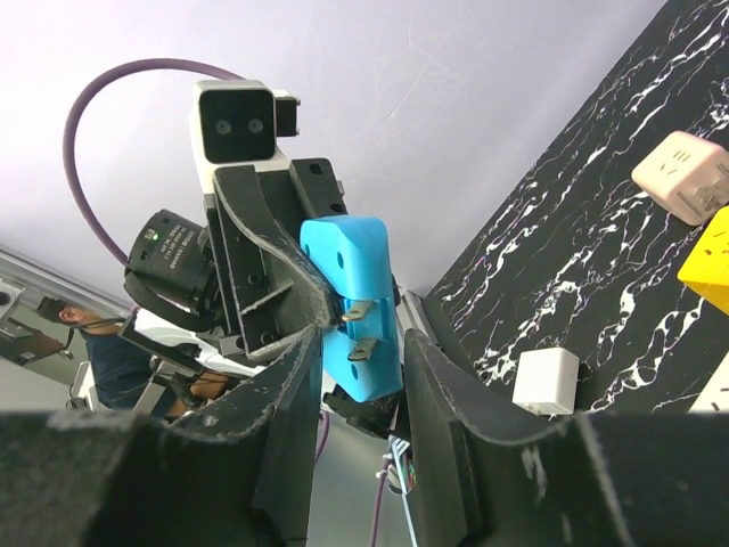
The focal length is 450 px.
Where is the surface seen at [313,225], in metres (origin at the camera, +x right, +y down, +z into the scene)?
(-0.020, -0.020, 0.166)

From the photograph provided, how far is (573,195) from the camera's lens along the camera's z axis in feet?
1.873

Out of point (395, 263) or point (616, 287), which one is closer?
point (616, 287)

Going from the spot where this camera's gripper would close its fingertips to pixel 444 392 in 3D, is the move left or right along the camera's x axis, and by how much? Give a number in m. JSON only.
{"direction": "right", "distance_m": 0.017}

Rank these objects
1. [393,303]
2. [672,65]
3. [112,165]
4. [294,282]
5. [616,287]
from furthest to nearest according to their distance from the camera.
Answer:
[112,165]
[672,65]
[616,287]
[294,282]
[393,303]

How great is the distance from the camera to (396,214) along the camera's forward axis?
76.8cm

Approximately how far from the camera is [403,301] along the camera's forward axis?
822 millimetres

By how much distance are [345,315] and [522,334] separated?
0.426 metres

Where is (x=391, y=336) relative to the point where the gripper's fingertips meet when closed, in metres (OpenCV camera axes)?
(0.009, 0.000, -0.002)

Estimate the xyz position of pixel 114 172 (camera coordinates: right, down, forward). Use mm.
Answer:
(-390, -162, 678)

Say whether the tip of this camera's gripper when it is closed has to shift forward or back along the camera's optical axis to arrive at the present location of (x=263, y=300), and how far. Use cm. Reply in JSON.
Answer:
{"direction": "forward", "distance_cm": 5.9}

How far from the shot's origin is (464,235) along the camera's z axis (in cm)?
77.8

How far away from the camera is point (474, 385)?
9.4cm

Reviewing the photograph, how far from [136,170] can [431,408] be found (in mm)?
729

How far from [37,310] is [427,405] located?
2.916 feet

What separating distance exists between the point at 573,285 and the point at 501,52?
1.294 ft

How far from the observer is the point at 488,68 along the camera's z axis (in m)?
0.680

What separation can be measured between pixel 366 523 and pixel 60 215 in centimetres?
65.4

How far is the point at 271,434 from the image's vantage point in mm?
68

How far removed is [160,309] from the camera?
0.298 m

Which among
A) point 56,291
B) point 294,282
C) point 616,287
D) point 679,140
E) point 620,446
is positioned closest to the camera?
point 620,446

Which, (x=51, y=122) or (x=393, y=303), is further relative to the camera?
(x=51, y=122)

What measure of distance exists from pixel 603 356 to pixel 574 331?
0.047m

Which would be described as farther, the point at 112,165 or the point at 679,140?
the point at 112,165

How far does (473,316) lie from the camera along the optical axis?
62.3cm

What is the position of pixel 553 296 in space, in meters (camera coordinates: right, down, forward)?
(0.212, 0.021, 0.513)

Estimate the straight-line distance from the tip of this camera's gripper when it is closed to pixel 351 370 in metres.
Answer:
0.014
